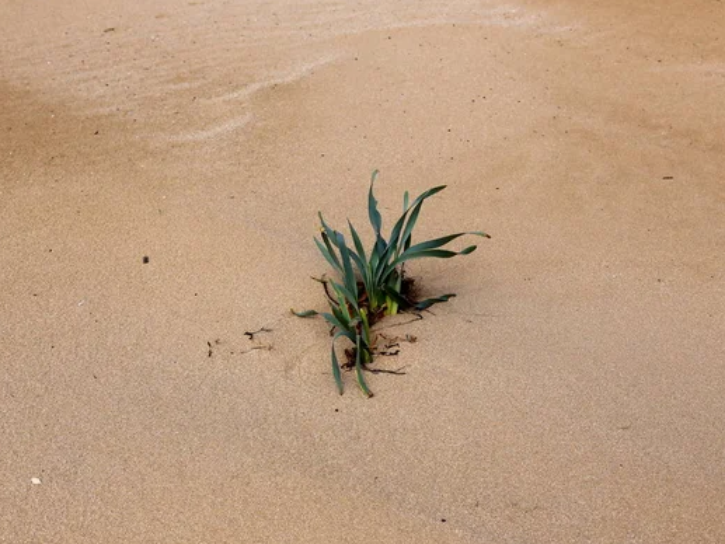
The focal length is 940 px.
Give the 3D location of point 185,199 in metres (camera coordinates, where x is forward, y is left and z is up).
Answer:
(4.42, 0.83, 0.34)

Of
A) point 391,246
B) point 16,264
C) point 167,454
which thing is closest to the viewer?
point 167,454

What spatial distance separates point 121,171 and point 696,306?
2.78m

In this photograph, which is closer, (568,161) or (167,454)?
(167,454)

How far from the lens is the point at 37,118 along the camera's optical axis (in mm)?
5231

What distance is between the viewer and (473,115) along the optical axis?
17.2 ft

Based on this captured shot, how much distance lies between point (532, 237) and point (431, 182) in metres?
0.70

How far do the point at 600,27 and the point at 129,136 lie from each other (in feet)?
10.8

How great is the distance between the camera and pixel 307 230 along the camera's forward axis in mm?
4191

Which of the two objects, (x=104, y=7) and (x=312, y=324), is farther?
(x=104, y=7)

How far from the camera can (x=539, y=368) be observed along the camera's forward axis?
3105mm

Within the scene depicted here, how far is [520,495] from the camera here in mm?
2519

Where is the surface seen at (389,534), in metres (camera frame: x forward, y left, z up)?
(2.39, -0.07, -0.67)

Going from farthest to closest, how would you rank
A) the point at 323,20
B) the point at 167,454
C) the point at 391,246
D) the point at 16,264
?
the point at 323,20 > the point at 16,264 > the point at 391,246 > the point at 167,454

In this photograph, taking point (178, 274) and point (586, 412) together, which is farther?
point (178, 274)

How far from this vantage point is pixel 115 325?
11.2 ft

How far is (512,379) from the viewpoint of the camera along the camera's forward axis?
3.03m

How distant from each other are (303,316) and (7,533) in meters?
1.29

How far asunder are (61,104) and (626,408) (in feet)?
12.6

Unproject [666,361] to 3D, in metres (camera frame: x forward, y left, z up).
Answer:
(3.21, -1.05, -0.31)

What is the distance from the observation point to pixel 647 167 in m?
4.74

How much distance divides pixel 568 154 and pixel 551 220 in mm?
691

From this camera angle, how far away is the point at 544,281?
12.5ft
